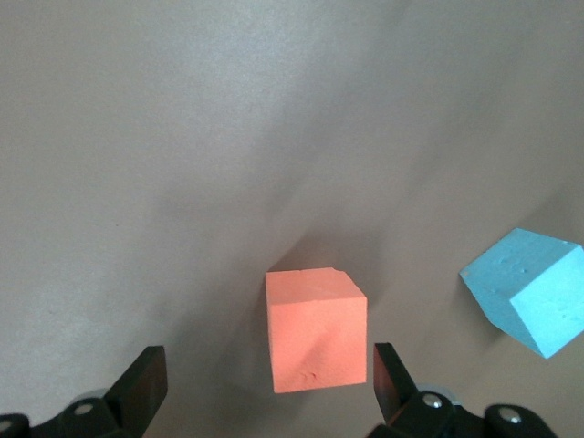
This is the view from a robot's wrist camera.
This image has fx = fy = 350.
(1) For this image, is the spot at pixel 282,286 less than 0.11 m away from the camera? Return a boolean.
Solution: false
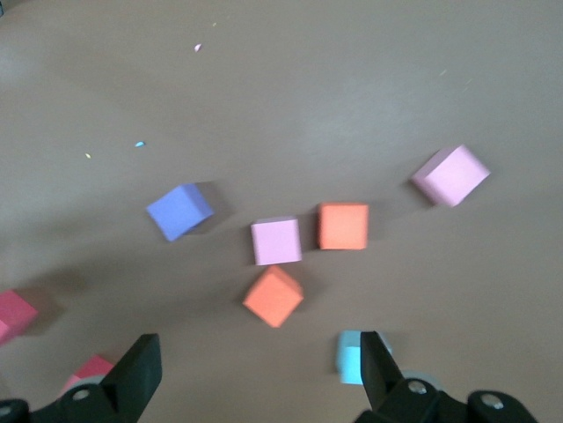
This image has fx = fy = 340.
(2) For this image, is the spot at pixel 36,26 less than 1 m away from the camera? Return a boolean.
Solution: true
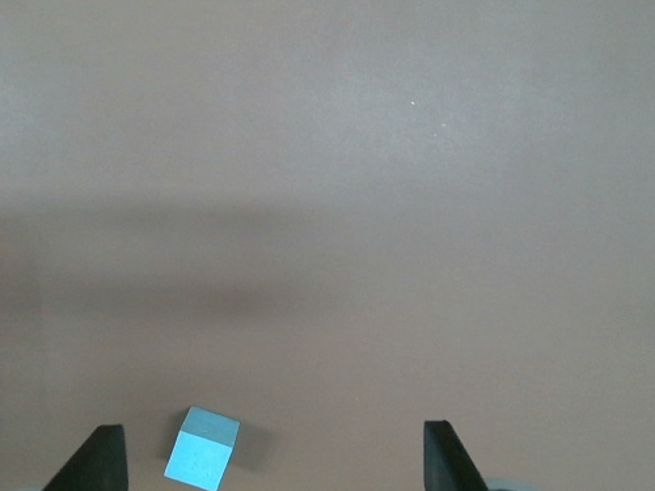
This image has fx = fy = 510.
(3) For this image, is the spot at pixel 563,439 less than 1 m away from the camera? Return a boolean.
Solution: true
